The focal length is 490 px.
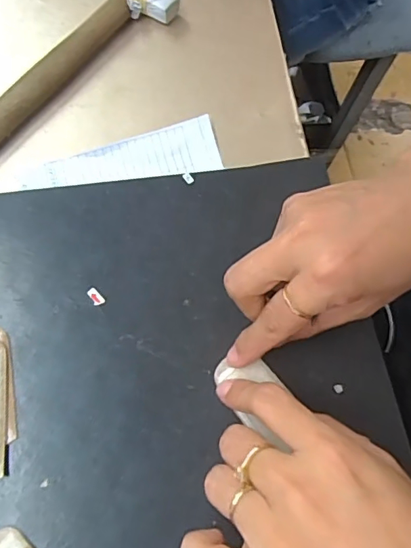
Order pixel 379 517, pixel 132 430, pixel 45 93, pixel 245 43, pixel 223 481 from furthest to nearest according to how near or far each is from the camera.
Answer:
pixel 245 43 > pixel 45 93 > pixel 132 430 > pixel 223 481 > pixel 379 517

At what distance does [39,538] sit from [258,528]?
115 millimetres

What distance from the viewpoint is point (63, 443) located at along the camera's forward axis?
27.0 cm

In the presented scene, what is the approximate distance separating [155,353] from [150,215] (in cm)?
8.8

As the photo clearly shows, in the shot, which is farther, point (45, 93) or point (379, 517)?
point (45, 93)

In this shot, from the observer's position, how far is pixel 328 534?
206 millimetres

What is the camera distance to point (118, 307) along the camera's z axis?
294 millimetres

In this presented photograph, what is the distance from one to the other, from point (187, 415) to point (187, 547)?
0.238 ft

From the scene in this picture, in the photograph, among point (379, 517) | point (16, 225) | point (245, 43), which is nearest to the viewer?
point (379, 517)

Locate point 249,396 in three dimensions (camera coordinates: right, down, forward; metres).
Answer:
(0.021, 0.060, 0.250)

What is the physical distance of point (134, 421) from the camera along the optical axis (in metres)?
0.276

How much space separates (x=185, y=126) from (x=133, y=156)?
0.146 ft

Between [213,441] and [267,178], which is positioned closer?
[213,441]

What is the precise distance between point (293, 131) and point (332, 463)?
0.240 metres

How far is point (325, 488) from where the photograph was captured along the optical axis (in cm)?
21.1

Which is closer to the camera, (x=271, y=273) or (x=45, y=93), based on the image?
(x=271, y=273)

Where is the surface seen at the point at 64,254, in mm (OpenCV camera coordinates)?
(-87, -12, 300)

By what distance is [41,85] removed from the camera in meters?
0.344

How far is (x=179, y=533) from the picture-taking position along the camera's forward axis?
0.259 m

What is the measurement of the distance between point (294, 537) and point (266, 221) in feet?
0.583

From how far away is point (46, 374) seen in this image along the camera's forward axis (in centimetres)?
28.0

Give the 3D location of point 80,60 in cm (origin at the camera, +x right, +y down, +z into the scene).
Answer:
(-9.7, -16.5, 36.3)

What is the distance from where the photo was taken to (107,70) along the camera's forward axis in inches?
14.53
